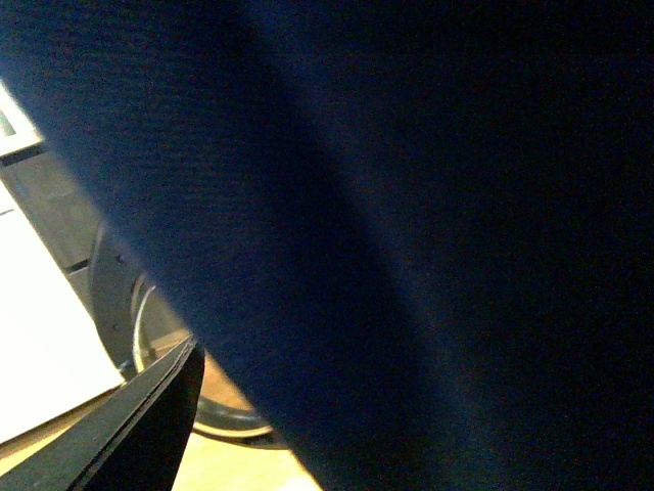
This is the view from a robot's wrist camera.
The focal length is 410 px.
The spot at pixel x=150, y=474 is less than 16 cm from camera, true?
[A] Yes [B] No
[A]
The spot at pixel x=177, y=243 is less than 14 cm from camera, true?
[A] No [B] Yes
[B]
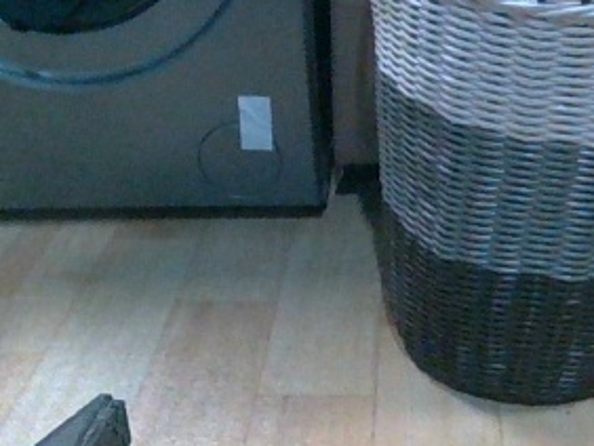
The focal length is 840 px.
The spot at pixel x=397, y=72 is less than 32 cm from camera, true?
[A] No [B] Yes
[A]
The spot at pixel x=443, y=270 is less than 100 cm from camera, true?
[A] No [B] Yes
[B]
